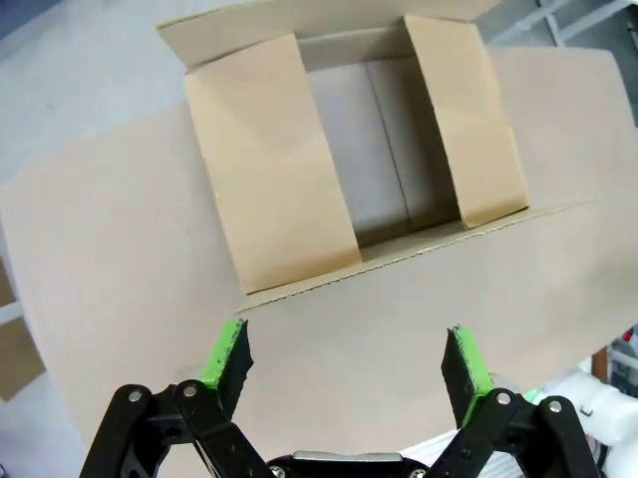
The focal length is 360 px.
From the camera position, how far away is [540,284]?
0.527 m

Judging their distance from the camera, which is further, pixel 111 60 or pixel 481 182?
pixel 111 60

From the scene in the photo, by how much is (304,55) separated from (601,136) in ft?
1.897

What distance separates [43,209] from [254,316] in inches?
14.26

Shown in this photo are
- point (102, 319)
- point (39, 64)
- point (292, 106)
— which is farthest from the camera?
point (39, 64)

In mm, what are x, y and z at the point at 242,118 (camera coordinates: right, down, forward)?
(-78, -129, 346)

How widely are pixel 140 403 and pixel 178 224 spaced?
0.396m

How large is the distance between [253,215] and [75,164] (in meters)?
0.306

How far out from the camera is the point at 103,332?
45.3cm

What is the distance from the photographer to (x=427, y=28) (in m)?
0.344

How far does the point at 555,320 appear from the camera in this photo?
1.766ft

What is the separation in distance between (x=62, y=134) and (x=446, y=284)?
4.805 feet

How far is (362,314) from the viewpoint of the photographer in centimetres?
49.5

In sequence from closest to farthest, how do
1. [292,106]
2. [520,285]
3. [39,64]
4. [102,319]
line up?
[292,106]
[102,319]
[520,285]
[39,64]

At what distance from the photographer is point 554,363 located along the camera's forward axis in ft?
1.796

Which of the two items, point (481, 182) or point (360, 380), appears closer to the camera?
point (481, 182)

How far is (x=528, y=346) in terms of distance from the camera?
0.536m

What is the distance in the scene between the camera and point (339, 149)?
471mm

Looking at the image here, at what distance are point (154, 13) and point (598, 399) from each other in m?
1.865

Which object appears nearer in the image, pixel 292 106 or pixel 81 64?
pixel 292 106

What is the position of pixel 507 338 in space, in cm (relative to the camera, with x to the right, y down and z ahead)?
(31.1, 15.5, 52.8)

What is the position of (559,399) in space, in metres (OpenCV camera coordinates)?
(0.077, 0.050, 0.090)

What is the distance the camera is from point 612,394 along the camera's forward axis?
517 mm
